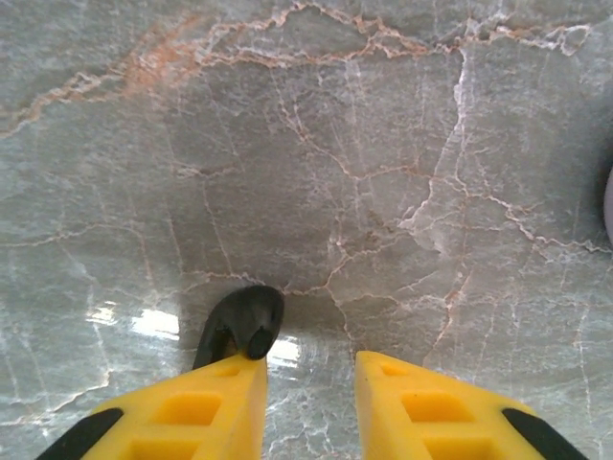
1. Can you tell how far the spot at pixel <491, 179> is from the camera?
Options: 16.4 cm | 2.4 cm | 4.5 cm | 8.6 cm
8.6 cm
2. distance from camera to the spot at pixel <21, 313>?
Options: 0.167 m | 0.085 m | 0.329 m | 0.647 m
0.085 m
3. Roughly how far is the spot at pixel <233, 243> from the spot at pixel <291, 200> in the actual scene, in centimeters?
1.7 cm
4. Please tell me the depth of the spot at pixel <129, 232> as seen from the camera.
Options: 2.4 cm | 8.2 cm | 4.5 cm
8.2 cm
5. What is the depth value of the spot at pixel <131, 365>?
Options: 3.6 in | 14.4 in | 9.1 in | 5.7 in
3.6 in
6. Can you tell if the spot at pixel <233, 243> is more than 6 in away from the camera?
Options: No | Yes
No
